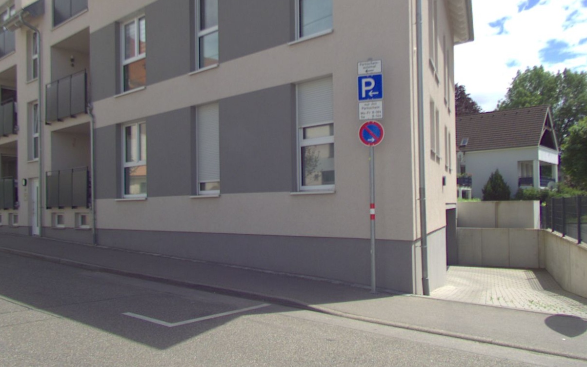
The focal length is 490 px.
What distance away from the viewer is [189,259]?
11.5 meters

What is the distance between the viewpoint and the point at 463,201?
20.3 meters

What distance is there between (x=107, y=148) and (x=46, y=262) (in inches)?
141

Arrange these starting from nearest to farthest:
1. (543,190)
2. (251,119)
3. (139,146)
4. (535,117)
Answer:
1. (251,119)
2. (139,146)
3. (543,190)
4. (535,117)

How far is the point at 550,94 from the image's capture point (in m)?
65.5

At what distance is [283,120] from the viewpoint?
9772 millimetres

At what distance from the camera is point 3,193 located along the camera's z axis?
61.5 feet

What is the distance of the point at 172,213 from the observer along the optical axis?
1200cm

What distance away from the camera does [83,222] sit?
15.5m

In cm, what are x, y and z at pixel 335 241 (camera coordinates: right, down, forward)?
(77, 103, 896)

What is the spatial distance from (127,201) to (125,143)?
1.70m

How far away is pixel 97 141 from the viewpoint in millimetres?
14399

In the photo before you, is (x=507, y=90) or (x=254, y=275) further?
(x=507, y=90)

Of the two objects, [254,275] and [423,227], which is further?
[254,275]

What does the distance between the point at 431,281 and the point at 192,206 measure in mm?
5623

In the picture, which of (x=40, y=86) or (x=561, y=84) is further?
(x=561, y=84)

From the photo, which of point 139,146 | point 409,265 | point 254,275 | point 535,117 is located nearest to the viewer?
point 409,265

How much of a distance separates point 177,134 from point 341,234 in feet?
17.3

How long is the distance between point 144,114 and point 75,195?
4118 mm

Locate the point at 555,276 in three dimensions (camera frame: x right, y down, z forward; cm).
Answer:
(830, 289, 1582)

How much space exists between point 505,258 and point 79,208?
606 inches

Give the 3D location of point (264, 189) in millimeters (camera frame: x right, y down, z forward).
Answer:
(-609, 123, 10070)

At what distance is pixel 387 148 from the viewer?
27.1ft
